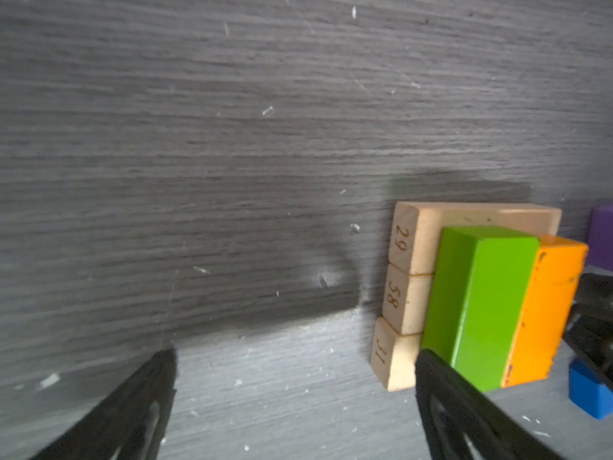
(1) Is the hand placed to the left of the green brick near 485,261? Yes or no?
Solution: Yes
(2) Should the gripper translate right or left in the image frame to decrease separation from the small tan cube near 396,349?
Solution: Right
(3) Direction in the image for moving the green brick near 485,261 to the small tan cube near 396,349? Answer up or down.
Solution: Down
